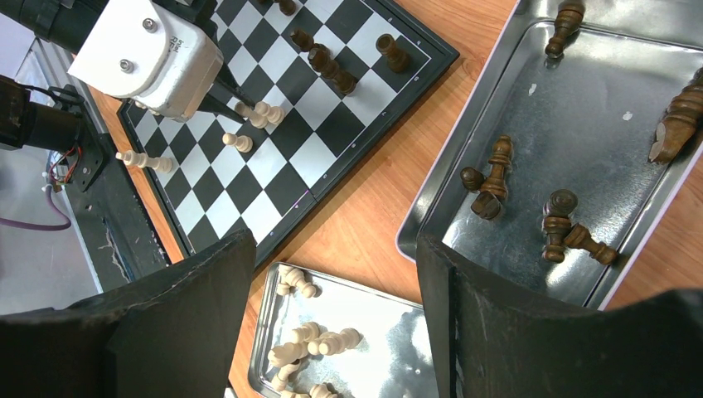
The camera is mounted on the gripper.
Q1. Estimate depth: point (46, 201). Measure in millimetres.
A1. about 574 millimetres

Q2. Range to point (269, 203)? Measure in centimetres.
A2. about 32.4 centimetres

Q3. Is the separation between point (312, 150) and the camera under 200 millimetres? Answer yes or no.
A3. no

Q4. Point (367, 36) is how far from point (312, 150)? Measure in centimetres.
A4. about 10.6 centimetres

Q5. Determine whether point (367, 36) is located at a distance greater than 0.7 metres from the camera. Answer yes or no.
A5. no

